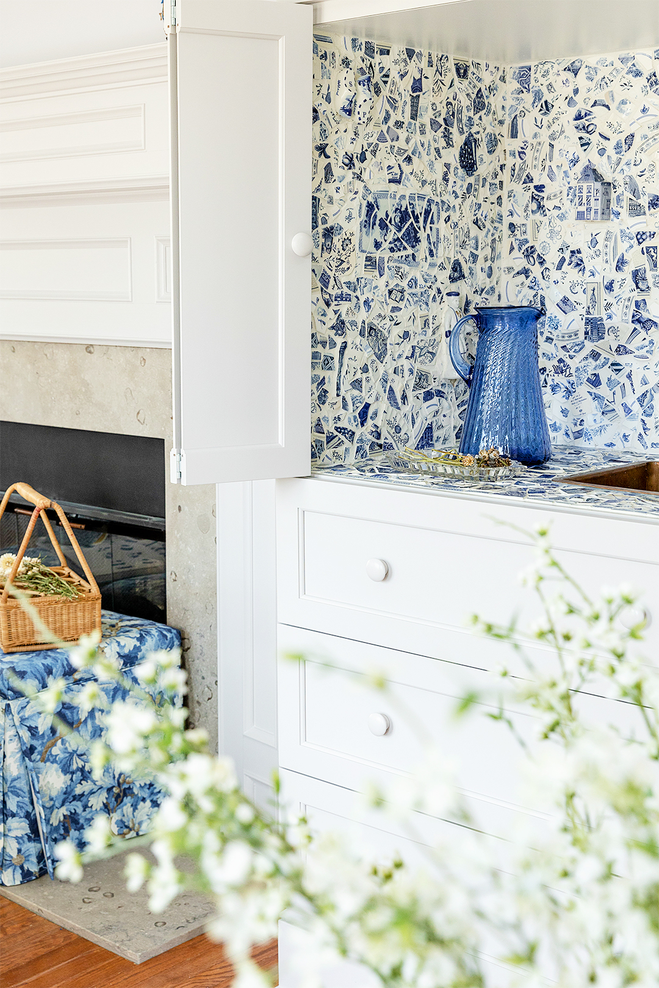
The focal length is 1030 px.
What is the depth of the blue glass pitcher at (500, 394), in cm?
174.3
